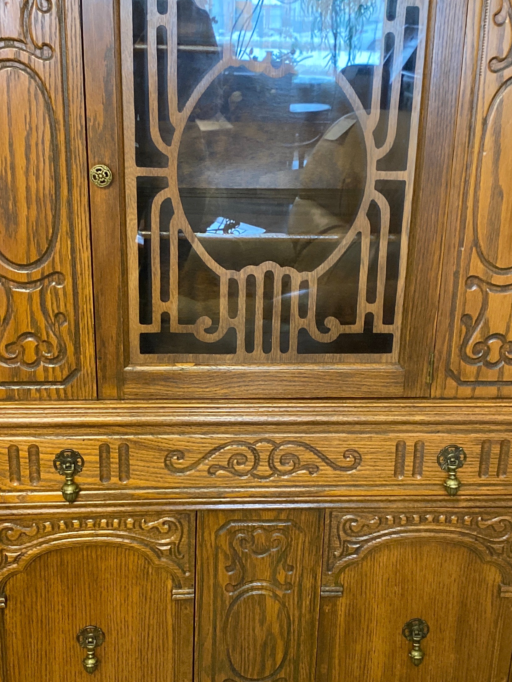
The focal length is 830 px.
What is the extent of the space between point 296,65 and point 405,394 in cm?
59

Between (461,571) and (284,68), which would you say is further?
(461,571)

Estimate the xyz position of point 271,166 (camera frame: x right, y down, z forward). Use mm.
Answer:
(26, -291, 1390)

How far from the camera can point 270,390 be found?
1440mm

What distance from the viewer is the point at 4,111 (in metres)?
1.27

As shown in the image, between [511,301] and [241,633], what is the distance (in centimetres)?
79

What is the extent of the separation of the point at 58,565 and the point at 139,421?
12.6 inches

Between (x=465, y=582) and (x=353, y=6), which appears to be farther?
(x=465, y=582)

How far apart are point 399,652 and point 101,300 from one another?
0.89 metres

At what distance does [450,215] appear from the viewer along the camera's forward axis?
4.56 feet

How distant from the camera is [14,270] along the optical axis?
4.39 ft

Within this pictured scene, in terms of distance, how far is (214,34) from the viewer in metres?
1.30

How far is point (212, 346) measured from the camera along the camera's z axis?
143cm

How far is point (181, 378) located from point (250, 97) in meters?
0.48

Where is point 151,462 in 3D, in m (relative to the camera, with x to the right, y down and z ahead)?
(-0.18, 0.21, 1.45)

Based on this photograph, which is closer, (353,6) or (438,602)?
(353,6)

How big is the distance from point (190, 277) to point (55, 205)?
9.8 inches

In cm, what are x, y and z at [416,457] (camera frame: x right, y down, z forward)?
(29, 21, 150)

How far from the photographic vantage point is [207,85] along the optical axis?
1.32 m

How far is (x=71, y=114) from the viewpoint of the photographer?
1.28 m

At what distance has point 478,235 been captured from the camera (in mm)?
1402
